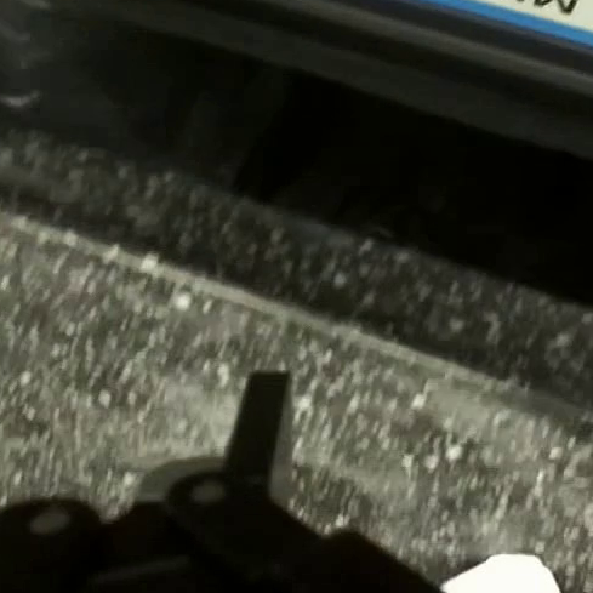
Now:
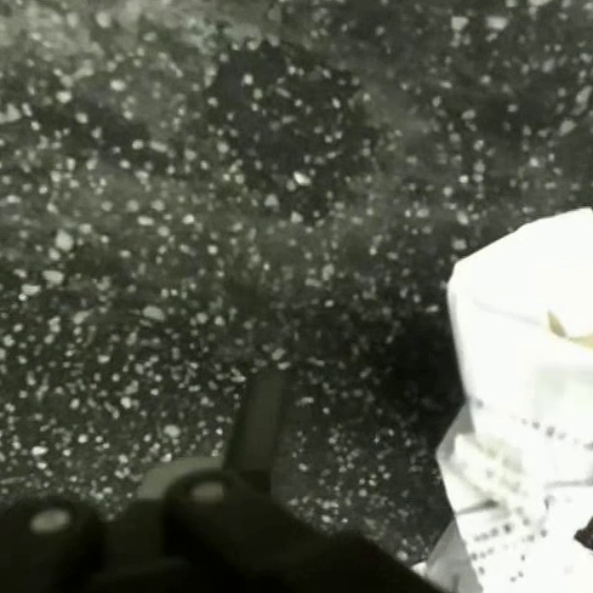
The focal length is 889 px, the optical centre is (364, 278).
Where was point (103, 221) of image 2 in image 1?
hidden
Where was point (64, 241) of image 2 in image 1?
hidden
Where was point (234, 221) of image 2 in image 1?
hidden
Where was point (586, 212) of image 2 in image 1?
[523, 552]
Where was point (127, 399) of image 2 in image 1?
out of view
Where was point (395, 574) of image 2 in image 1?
on the gripper
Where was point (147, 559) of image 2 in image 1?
on the gripper
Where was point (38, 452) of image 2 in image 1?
out of view
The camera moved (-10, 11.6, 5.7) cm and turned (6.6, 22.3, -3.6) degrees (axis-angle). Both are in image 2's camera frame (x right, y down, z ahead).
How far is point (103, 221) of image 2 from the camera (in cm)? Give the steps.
Same point in image 1: hidden, so can't triangulate
Depth ≈ 18.0 cm
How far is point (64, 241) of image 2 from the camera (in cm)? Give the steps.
Same point in image 1: hidden, so can't triangulate
Depth ≈ 18.3 cm
